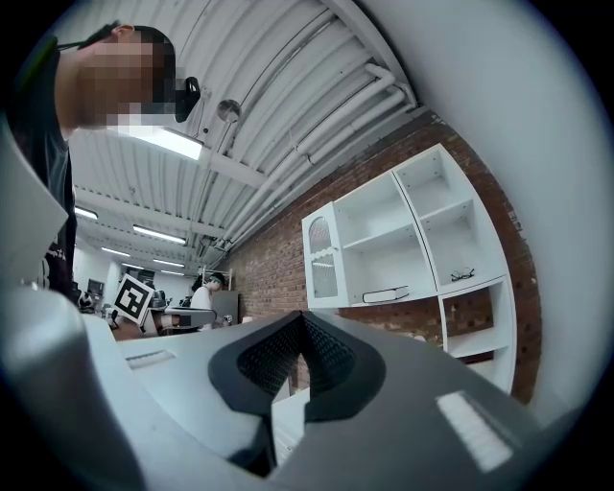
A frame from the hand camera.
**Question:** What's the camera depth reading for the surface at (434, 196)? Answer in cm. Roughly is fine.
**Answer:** 65 cm

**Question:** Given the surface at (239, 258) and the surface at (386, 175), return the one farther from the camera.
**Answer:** the surface at (239, 258)

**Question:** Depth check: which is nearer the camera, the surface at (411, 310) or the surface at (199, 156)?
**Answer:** the surface at (411, 310)

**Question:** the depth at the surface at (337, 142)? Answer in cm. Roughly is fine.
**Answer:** 106 cm

